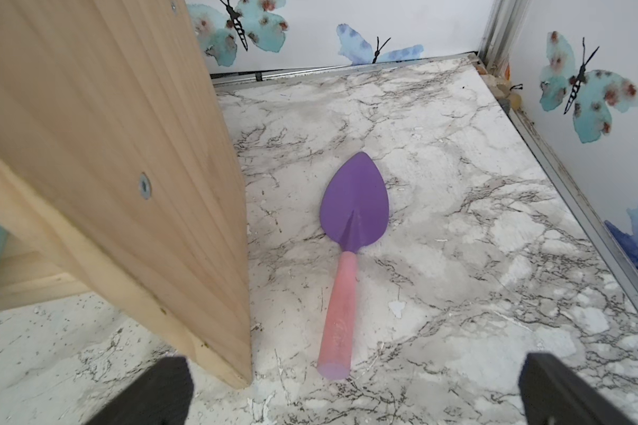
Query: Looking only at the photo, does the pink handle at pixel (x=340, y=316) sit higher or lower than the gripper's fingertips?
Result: higher
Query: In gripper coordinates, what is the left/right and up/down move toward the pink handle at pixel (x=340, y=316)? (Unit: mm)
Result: left 6 mm and down 135 mm
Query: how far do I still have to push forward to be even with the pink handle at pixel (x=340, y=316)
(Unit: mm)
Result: 147 mm
